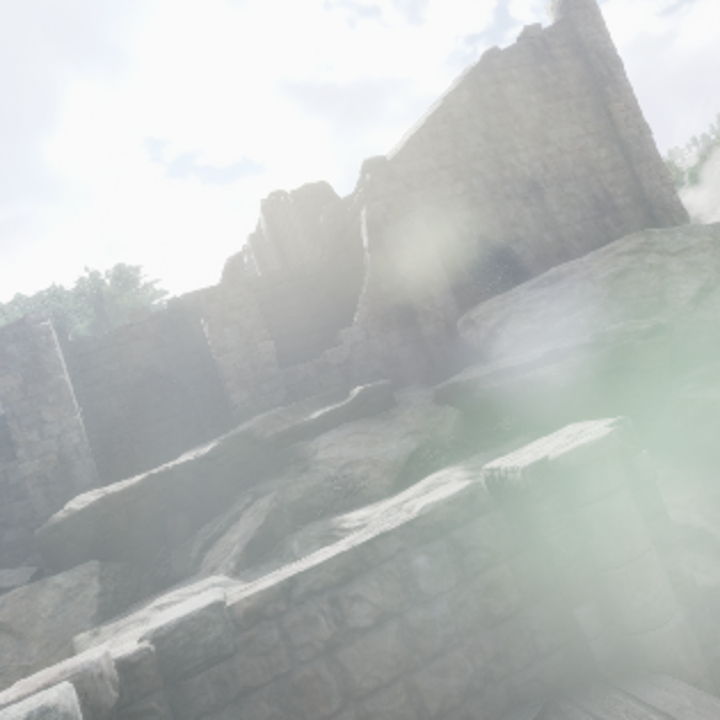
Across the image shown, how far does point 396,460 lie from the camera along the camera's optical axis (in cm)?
1549

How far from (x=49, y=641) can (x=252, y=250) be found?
29.1 m

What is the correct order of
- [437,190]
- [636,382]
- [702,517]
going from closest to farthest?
[702,517], [636,382], [437,190]

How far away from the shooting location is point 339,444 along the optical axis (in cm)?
1629

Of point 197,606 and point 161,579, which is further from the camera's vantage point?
point 161,579

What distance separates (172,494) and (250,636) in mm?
9274

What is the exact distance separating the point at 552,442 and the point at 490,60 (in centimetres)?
1897

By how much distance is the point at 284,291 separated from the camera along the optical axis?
25.4 meters

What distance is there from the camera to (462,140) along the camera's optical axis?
22316 millimetres

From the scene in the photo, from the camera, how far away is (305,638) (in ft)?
22.1

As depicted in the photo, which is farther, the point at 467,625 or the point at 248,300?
the point at 248,300

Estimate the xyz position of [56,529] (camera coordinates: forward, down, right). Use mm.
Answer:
(14673, 2929, -5294)

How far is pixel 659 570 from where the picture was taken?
22.3ft

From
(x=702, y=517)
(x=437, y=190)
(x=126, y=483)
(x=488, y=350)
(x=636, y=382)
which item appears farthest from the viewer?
(x=437, y=190)

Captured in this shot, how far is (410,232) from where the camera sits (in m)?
21.0

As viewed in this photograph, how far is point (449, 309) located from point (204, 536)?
9482 millimetres

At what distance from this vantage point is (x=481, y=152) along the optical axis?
22.4m

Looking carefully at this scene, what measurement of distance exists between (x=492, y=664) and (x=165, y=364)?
741 inches

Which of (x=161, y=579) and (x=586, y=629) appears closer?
(x=586, y=629)

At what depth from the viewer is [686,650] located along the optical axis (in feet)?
21.8

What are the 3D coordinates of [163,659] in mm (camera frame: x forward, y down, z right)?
(6549, 2371, -1509)

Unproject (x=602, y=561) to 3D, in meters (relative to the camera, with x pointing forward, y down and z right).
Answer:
(6.83, 1.87, 2.31)

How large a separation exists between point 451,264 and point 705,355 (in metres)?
8.24
